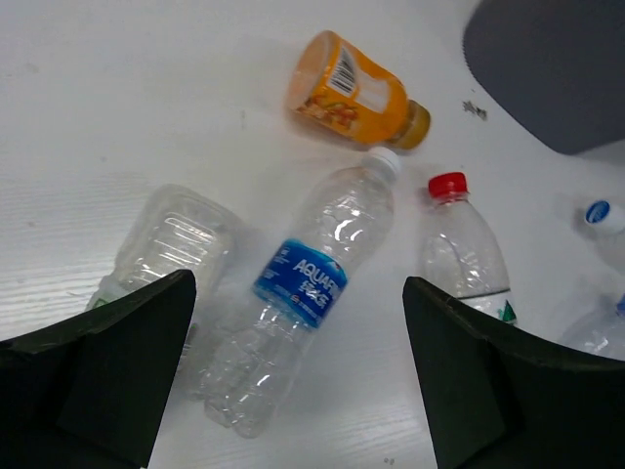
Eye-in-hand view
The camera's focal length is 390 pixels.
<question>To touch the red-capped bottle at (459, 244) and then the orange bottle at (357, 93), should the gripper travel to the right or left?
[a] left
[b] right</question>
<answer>a</answer>
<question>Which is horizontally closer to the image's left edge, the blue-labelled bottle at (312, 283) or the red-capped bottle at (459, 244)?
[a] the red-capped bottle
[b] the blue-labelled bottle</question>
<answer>b</answer>
